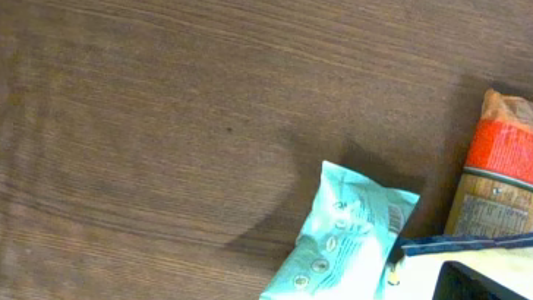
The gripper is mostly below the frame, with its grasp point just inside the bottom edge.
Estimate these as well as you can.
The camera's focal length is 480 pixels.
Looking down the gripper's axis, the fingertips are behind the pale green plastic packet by 17.6 cm.
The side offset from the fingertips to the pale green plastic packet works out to 8.2 cm to the right.
